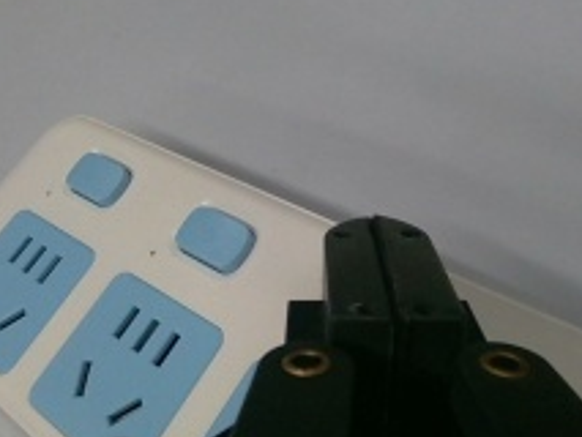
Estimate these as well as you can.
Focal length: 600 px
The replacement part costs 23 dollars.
- What distance is the spot at pixel (531, 271) from the camera at (cm)? Round it.
- The depth is 14 cm.
- The power strip at pixel (143, 307) and the spot at pixel (209, 23): which is further from the camera?
- The farther one is the spot at pixel (209, 23).
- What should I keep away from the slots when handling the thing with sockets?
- Water, fingers and metal objects.
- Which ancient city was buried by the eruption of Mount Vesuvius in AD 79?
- Pompeii was buried by the eruption of Mount Vesuvius in AD 79.
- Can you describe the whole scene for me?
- A white power strip with light blue sockets and buttons lies on a plain, pale grey surface. A black gripper with its jaws closed reaches in from the bottom right, covering part of the strip.
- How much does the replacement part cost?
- The replacement part costs 23 dollars.
- Work out whether the spot at pixel (94, 397) or the spot at pixel (137, 151) is the more distant one.
- I'd go with the spot at pixel (137, 151).
- I'm wondering how far the power strip at pixel (143, 307) is from the spot at pixel (209, 23). I need it in cm. Round it.
- About 13 cm.
